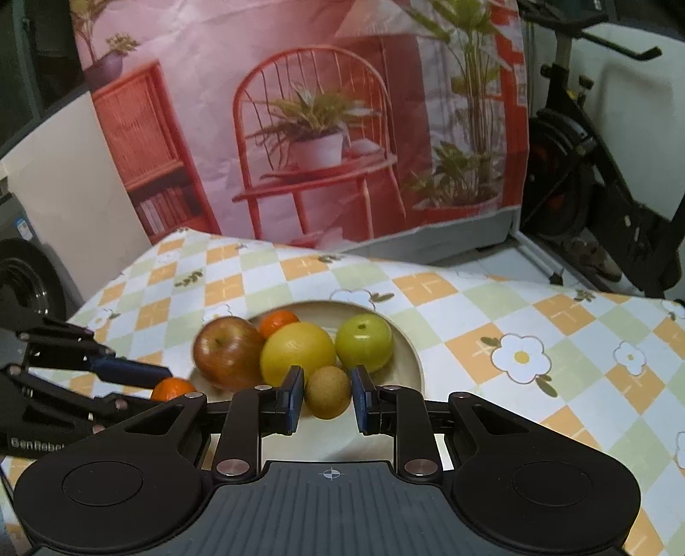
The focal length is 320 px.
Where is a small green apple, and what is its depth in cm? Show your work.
Pixel: (364, 336)
Endpoints: (335, 343), (392, 343)
Apparent size = 392 - 335 = 57 px
Actual size: about 4.4 cm
Distance = focal length * actual size / apparent size = 320 * 4.4 / 57 = 24.7 cm
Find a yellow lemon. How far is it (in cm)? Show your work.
Pixel: (303, 344)
Endpoints: (261, 372), (328, 335)
Apparent size = sqrt((328 - 261)^2 + (372 - 335)^2) = 77 px
Actual size: about 5.7 cm
Distance = focal length * actual size / apparent size = 320 * 5.7 / 77 = 23.7 cm
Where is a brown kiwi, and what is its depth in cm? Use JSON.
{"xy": [326, 391], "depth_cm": 13.4}
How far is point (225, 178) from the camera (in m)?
0.765
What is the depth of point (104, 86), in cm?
51.3
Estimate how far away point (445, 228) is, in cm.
101.4
